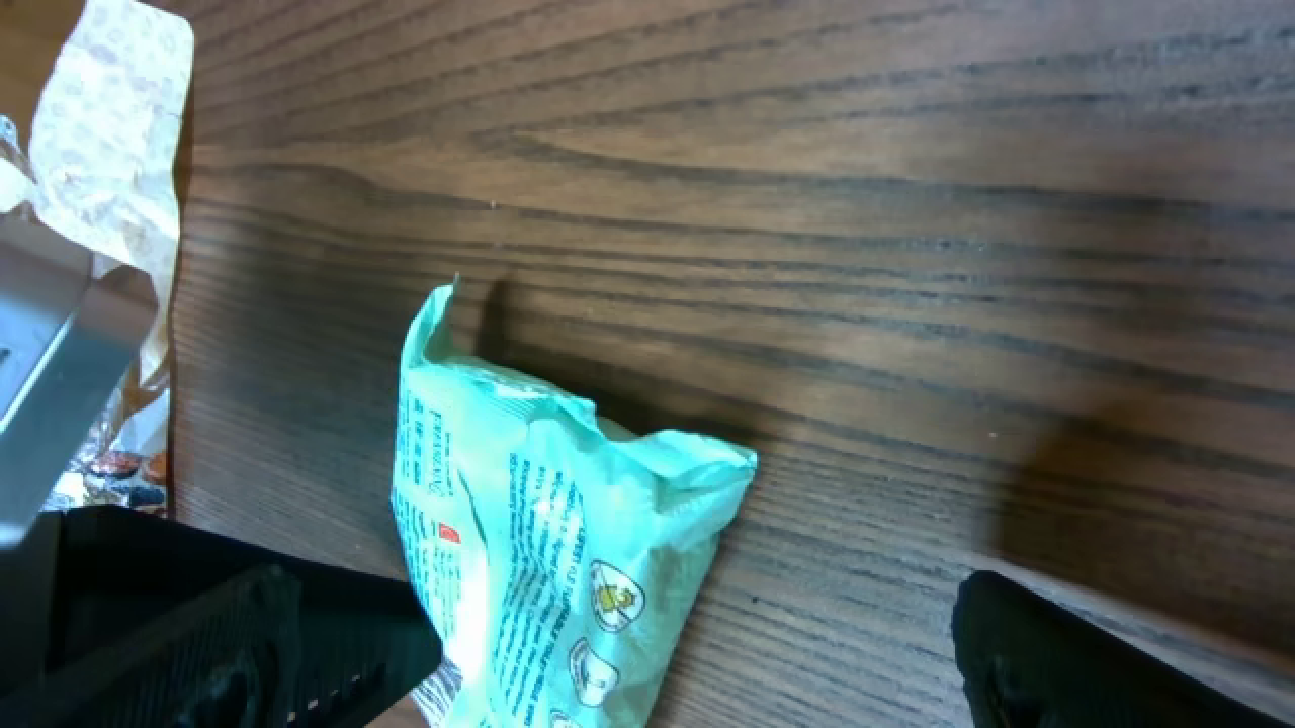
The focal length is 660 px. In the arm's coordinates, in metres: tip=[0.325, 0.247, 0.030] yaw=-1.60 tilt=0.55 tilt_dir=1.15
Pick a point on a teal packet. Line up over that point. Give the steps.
Teal packet: pixel (563, 514)
Spot straight below the gripper: (719, 522)
Gap right in the image ≈ -0.029 m
Gap up in the image ≈ -0.002 m
Image right, in the arm's axes = (cos(yaw), sin(yaw)) = (cos(-1.60), sin(-1.60)) = (-0.029, -1.000)
Image up, in the arm's axes = (-sin(yaw), cos(yaw)) = (1.000, -0.029)
Move = gap right · image right + gap up · image up = -0.029 · (-0.029, -1.000) + (-0.002) · (1.000, -0.029) = (-0.001, 0.029) m
Target = tip + move = (0.325, 0.247) + (-0.001, 0.029) = (0.324, 0.276) m
Distance to move = √((-0.001)² + 0.029²) = 0.029 m
Lined up to begin with (within 0.02 m)? 0.029 ≥ 0.02, so no
